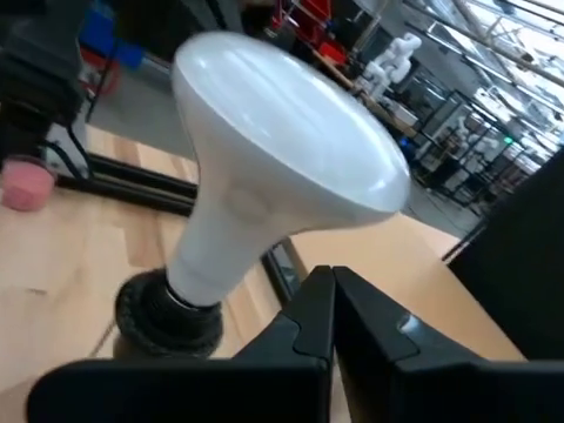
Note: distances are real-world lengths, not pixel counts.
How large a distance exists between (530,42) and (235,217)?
5493 mm

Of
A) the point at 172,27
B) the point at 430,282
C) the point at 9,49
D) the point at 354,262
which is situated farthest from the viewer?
the point at 430,282

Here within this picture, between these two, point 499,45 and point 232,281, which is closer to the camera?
point 232,281

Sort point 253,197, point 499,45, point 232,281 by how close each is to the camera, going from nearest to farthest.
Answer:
point 253,197, point 232,281, point 499,45

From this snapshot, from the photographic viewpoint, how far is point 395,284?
2.848ft

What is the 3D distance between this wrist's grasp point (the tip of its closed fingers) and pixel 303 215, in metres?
0.022

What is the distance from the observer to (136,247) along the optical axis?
0.492 m

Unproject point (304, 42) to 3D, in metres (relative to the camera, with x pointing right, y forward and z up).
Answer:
(0.220, 3.589, 1.601)

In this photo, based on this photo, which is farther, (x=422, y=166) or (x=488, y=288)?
(x=422, y=166)

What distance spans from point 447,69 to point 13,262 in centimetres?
531.2

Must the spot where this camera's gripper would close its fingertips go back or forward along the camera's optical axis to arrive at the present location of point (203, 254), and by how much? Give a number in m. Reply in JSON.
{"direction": "forward", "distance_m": 0.043}

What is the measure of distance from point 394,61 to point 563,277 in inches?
99.52

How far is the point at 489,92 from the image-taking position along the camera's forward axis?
4.685 meters

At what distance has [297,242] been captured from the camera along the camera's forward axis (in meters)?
0.730

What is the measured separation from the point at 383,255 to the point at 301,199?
34.85 inches

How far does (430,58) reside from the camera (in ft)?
15.698

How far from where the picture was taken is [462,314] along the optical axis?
0.988m

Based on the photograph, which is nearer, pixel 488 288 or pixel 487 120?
pixel 488 288

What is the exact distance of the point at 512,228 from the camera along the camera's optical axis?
1096mm

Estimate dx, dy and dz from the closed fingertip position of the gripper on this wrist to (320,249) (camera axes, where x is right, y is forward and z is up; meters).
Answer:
(0.064, 0.659, -0.059)

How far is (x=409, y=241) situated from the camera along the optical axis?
1.182m

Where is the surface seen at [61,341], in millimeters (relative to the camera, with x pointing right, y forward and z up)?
(-201, 350, -119)

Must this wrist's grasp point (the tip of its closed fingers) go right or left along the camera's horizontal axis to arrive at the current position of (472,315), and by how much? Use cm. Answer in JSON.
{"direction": "right", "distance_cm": 51.7}

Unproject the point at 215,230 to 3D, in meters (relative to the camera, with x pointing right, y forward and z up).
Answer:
(-0.025, 0.143, -0.007)

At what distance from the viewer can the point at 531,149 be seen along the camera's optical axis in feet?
14.992

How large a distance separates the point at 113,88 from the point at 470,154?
14.149 ft

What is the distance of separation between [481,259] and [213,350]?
3.874 feet
